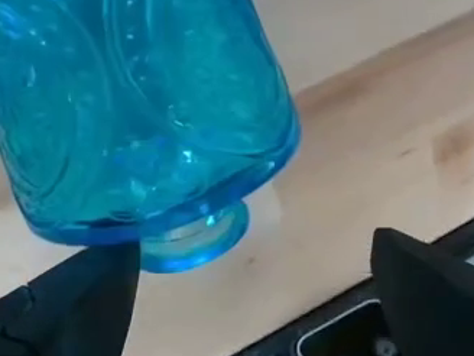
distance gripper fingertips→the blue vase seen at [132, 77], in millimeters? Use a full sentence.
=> The straight-line distance between the gripper tips and the blue vase seen at [132, 77] is 49 millimeters.
